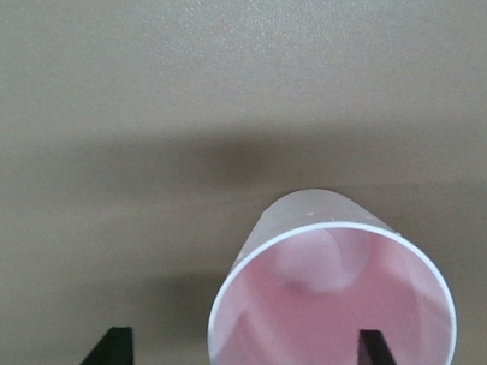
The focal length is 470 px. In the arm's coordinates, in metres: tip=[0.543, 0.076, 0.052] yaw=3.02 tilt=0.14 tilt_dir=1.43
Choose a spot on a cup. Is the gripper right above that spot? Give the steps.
Cup: at (301, 298)
Going straight down, the gripper lands at: (246, 346)
Error right in the picture ~ 0.022 m
Error up in the picture ~ -0.009 m, ignoring height (the point only appears above the landing spot because of the viewpoint)
Picture right, in the arm's axes = (cos(yaw), sin(yaw)) = (cos(3.02), sin(3.02)) = (-0.993, 0.121)
Picture up, in the arm's axes = (-sin(yaw), cos(yaw)) = (-0.121, -0.993)
Move = error right * picture right + error up * picture up = 0.022 * (-0.993, 0.121) + (-0.009) * (-0.121, -0.993) = (-0.021, 0.012) m
New position = tip + move = (0.543, 0.076) + (-0.021, 0.012) = (0.522, 0.088) m
Distance to move = sqrt((-0.021)**2 + 0.012**2) = 0.024 m
Lined up (within 0.02 m)? 0.024 >= 0.02, so no
